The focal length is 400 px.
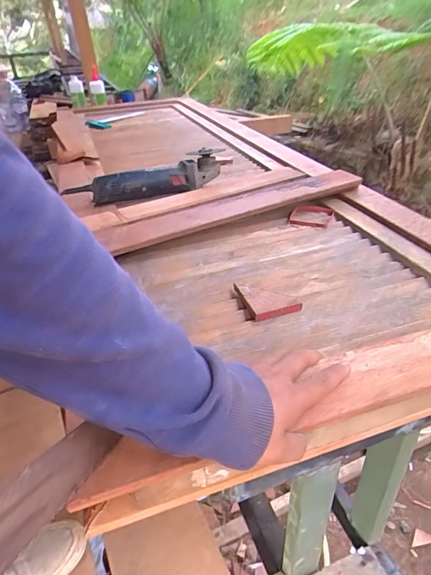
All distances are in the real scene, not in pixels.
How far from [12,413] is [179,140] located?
0.916 metres

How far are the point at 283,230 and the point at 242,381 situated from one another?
1.352 feet

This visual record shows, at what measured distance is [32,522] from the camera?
273mm

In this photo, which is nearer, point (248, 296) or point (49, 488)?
point (49, 488)

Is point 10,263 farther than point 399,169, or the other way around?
point 399,169

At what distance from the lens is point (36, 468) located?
0.888ft

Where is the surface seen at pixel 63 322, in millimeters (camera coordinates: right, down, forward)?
(-85, 20, 222)

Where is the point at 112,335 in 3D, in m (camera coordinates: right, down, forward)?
(-0.062, 0.029, 0.238)

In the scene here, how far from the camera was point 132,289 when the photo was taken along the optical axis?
0.831ft

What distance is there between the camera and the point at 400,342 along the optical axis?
413mm

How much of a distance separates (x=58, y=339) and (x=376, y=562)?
0.755 metres

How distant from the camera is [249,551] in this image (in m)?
1.303

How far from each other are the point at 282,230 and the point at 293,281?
0.151m

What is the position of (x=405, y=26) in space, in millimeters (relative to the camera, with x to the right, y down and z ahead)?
(1103, -1510, 2290)

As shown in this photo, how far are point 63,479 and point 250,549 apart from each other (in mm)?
1268

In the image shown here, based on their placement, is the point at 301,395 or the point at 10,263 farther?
the point at 301,395

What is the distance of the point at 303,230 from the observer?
67.1cm

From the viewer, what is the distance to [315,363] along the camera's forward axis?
392 millimetres

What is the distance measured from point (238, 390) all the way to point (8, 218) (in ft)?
0.656

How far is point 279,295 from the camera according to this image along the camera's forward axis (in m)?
0.516

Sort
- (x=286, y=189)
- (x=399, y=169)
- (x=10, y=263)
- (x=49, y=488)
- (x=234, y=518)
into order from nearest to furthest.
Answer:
(x=10, y=263)
(x=49, y=488)
(x=286, y=189)
(x=234, y=518)
(x=399, y=169)

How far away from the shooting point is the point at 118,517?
1.093 ft

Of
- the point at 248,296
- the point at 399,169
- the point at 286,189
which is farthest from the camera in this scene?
the point at 399,169
